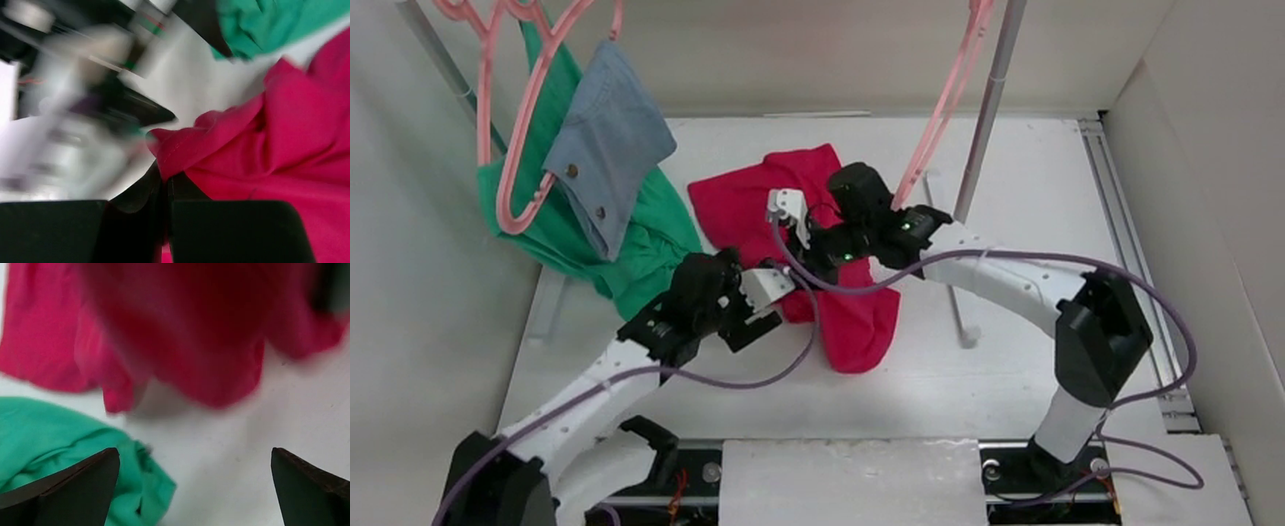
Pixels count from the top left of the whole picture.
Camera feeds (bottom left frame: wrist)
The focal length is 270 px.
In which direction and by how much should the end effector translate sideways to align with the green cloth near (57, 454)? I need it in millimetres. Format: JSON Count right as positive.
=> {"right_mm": -159}
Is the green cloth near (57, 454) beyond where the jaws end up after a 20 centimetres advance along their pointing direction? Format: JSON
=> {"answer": false}
